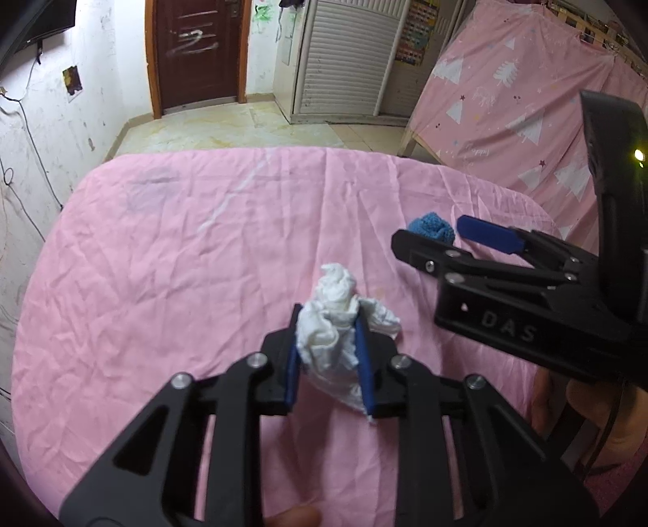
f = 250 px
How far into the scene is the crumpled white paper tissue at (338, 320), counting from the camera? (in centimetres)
10.1 centimeters
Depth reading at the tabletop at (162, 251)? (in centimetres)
13.0 centimeters
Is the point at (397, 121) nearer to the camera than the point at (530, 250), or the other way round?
the point at (530, 250)
